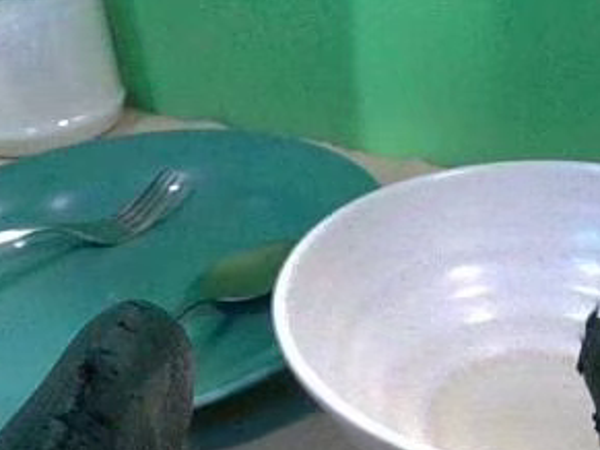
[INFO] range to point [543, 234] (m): 0.292
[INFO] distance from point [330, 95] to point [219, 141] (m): 0.077
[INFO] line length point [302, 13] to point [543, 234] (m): 0.229
